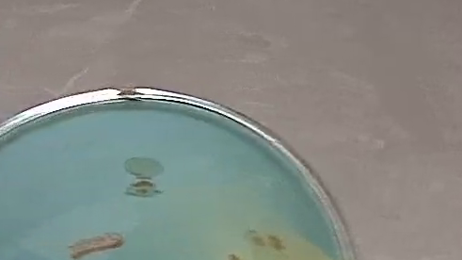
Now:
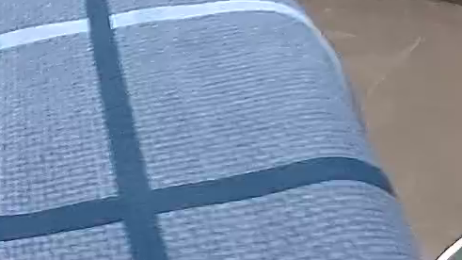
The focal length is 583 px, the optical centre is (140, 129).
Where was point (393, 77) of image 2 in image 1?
[118, 34]
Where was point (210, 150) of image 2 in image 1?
out of view
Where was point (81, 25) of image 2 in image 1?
out of view
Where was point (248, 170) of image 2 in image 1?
out of view
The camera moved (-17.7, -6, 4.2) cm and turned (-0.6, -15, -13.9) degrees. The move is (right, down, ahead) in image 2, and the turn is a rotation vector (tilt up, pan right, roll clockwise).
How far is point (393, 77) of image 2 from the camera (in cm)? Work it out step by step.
Same point in image 1: (118, 34)
Lens distortion: too large to triangulate
Depth: about 95.1 cm
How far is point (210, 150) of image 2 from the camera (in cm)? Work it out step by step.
Same point in image 1: out of view, so can't triangulate
Depth: about 19.7 cm
